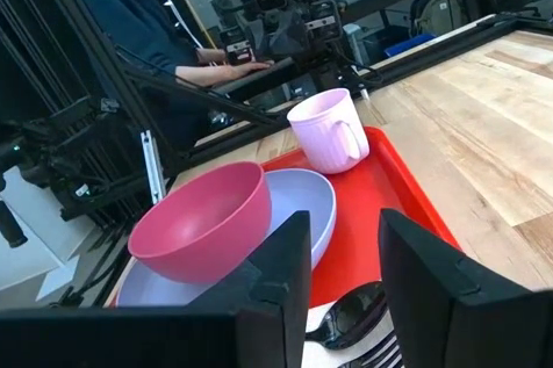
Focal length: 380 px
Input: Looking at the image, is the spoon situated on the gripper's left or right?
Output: Compared with the jaws, the spoon is off to the right.
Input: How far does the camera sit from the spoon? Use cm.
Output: The z-distance from the camera to the spoon is 26.5 cm.
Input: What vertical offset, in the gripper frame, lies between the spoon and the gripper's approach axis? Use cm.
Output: Aligning the fingers with the spoon, as seen in the wrist camera, takes a vertical move of 14.0 cm down.
